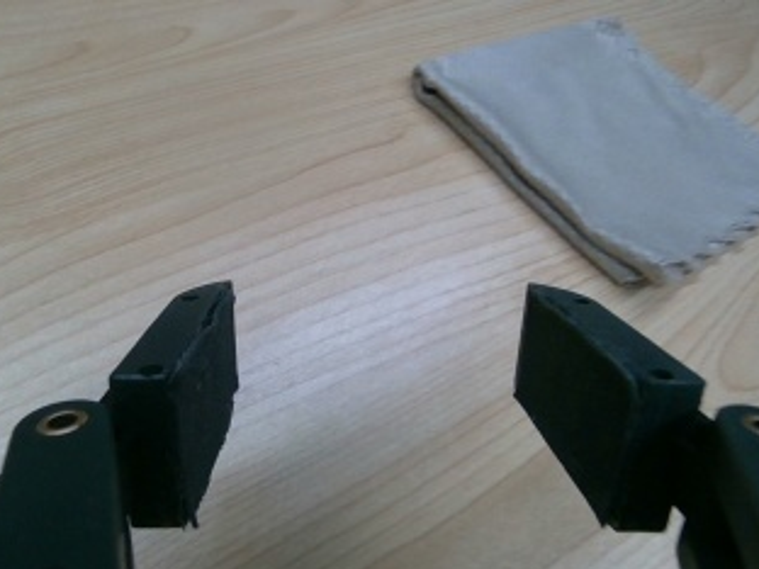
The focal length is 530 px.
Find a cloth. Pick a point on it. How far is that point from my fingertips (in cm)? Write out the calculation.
Where the fingertips would meet: at (371, 327), depth ≈ 11.4 cm
Cloth: at (619, 139), depth ≈ 21.6 cm
Ahead = object depth - fingertip depth = 21.6 - 11.4 = 10.2 cm
Right of the fingertips ≈ 11.1 cm
Down from the fingertips ≈ -7.0 cm
Total distance = √(ahead² + right² + down²) = √(10.2² + 11.1² + (-7.0)²) = 16.6 cm
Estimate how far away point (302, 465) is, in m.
0.12
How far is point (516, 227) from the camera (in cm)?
18.0
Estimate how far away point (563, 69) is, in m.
0.24
